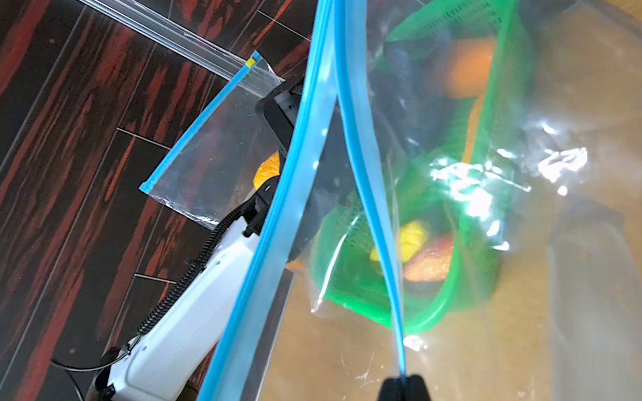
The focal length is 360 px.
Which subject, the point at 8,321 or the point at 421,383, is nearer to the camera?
the point at 421,383

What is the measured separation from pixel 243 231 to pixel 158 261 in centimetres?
48.3

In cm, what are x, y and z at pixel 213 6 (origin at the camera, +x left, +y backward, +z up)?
(17.1, -64.4, 30.1)

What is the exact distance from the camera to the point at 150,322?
1.293ft

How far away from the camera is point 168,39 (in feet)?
2.56

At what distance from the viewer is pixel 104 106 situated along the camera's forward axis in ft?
2.49

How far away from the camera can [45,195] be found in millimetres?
725

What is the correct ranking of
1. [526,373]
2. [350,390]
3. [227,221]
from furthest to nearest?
1. [350,390]
2. [227,221]
3. [526,373]

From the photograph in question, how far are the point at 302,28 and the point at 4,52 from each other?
1.599ft

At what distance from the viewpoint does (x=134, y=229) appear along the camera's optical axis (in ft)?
2.55

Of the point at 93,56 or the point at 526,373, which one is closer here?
the point at 526,373

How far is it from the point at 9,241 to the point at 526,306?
78.8 centimetres

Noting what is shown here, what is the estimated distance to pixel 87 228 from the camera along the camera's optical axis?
2.457 ft

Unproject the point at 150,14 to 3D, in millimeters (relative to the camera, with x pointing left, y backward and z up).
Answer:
(307, -748, 325)

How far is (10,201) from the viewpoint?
0.71 metres

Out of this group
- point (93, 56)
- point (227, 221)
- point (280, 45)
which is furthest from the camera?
point (93, 56)

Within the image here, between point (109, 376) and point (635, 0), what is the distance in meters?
0.59

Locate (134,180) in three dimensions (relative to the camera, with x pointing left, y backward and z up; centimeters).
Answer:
(34.2, -77.8, 3.7)

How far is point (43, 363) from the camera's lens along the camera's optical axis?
2.370 feet

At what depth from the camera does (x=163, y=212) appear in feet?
2.62

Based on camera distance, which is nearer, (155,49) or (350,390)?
(350,390)

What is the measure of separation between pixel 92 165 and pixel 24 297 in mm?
224

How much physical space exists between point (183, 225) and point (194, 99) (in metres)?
0.24
